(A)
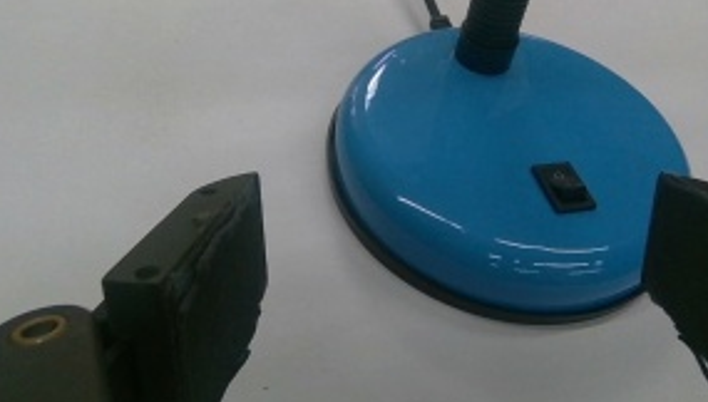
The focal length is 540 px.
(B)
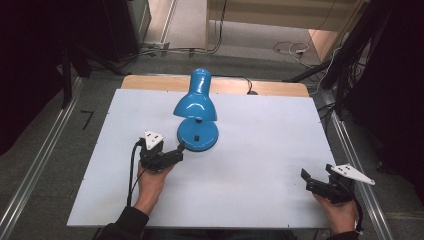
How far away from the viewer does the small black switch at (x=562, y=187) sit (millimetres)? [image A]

177 mm

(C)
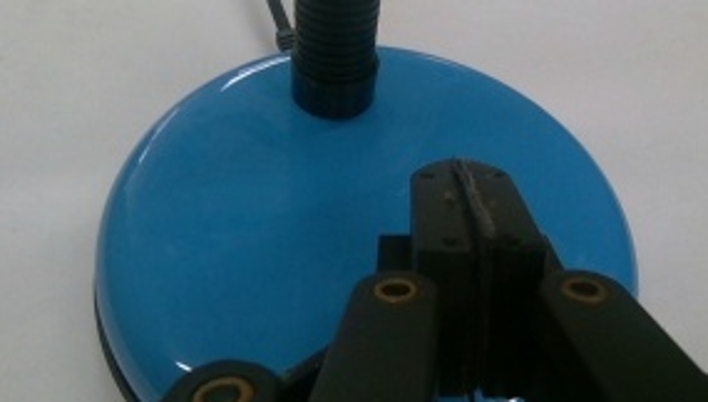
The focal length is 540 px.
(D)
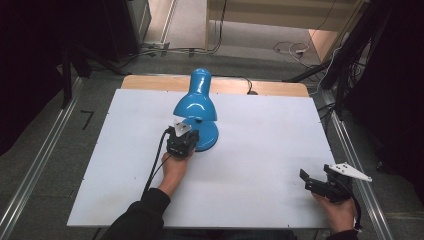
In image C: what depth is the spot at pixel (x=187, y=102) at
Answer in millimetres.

157 mm

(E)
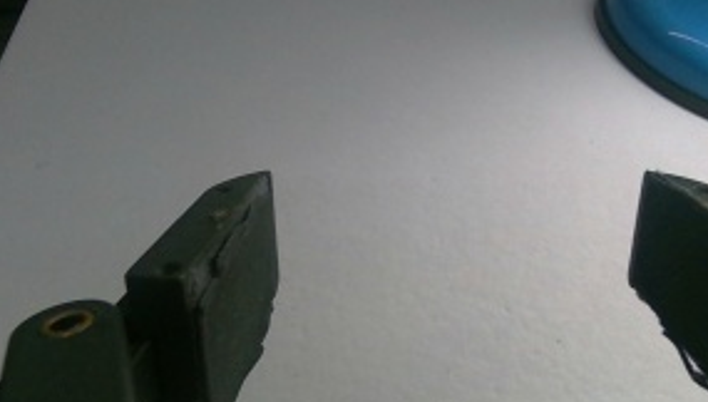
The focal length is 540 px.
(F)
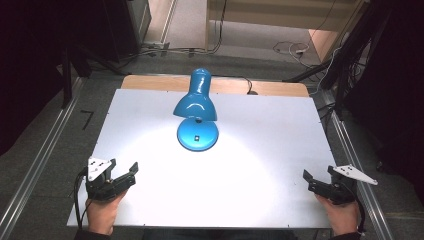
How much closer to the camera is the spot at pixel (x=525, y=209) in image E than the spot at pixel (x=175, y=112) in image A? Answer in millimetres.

38 mm

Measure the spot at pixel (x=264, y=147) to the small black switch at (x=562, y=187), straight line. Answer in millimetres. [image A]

115 mm

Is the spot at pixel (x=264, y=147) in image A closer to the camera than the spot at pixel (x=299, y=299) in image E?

no

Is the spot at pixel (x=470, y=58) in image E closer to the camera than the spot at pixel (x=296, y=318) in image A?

no

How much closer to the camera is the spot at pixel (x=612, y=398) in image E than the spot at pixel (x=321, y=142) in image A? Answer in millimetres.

75 mm

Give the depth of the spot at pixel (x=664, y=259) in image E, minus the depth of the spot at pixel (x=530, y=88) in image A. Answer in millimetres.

-129 mm

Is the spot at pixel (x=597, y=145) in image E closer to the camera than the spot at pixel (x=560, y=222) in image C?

no

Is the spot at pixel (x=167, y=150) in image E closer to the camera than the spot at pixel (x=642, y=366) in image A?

no

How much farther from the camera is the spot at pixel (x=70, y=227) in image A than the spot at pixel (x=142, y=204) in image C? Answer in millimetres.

54 mm

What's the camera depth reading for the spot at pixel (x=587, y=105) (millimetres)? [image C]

206 mm

